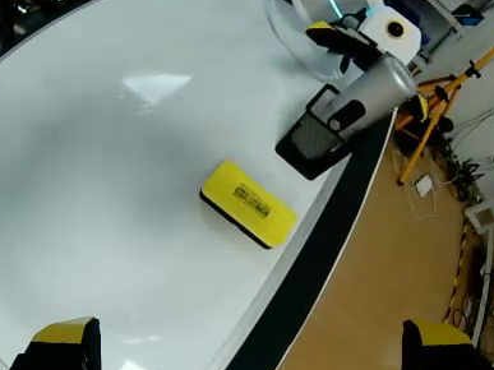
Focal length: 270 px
Query: Find the depth of the eraser located at column 248, row 203. In inches, please.
Result: about 11.9 inches
Query: What is the maximum extent of the eraser located at column 248, row 203 (inches)?
Result: about 4.4 inches
Query: In this picture, how far from the camera is the holder located at column 312, row 142 (inches)?
Result: about 12.8 inches
